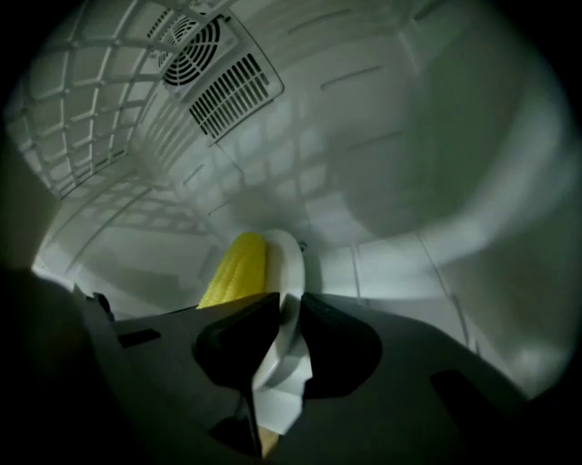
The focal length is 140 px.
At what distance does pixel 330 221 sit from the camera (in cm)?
14.9

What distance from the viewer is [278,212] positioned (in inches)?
6.53

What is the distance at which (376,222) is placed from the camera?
12.4 cm

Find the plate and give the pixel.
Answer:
(285, 264)

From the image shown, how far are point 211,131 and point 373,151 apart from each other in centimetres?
15.9

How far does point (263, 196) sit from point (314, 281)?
0.109 meters

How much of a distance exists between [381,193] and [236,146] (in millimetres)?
152

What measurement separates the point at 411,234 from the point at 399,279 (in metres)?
0.045

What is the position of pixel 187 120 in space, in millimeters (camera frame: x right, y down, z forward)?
(-113, -119, 104)

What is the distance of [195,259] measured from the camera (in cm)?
20.6

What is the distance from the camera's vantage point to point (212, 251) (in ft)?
0.763

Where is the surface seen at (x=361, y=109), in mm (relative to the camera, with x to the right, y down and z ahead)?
(56, -97, 82)

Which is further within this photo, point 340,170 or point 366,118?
point 340,170

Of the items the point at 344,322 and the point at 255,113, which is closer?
the point at 344,322

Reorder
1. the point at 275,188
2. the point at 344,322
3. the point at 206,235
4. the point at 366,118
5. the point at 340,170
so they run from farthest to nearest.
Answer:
the point at 206,235
the point at 275,188
the point at 340,170
the point at 366,118
the point at 344,322

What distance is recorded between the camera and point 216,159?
0.132m

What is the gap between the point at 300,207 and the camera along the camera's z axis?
0.157m

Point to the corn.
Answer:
(235,270)

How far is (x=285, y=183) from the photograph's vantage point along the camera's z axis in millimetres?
141
